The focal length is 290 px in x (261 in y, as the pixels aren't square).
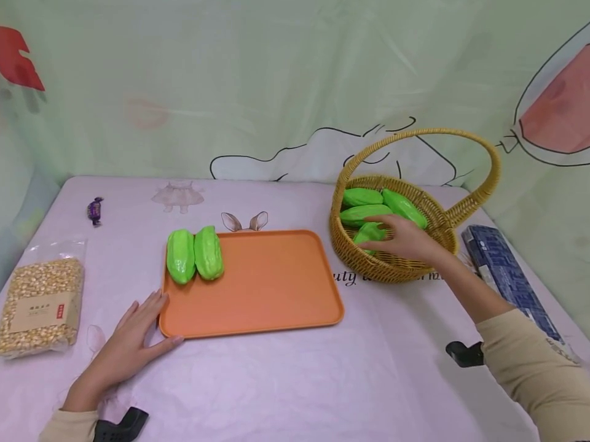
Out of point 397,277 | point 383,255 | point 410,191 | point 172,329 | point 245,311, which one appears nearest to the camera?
point 172,329

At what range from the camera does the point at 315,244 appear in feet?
1.965

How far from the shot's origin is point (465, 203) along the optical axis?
0.584 meters

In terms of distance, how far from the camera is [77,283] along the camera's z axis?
1.427 ft

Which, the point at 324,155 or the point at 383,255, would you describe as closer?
the point at 383,255

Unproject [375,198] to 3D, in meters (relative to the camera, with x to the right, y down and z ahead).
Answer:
(0.172, -0.055, 0.660)

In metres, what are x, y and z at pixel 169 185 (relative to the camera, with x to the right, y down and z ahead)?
(-0.292, -0.092, 0.657)

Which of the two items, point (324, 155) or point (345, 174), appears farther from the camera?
point (324, 155)

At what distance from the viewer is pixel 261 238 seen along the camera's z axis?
588 millimetres

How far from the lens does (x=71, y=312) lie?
0.400m

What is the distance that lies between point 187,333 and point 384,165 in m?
0.601

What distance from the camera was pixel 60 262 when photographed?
1.428 ft

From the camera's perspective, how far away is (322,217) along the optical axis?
2.207 feet

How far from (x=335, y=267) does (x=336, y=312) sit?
102 mm

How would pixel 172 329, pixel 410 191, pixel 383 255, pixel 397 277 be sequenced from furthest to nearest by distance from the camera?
pixel 410 191
pixel 383 255
pixel 397 277
pixel 172 329

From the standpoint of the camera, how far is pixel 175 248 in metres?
0.489

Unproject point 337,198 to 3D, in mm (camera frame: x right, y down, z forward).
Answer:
(77, -45, 546)

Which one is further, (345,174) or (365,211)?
(365,211)

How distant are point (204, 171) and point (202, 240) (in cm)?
24.2

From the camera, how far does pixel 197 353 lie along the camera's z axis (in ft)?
1.392

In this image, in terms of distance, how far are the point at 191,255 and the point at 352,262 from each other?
29.5 cm

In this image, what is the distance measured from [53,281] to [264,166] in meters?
0.471

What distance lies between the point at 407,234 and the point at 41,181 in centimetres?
68.1
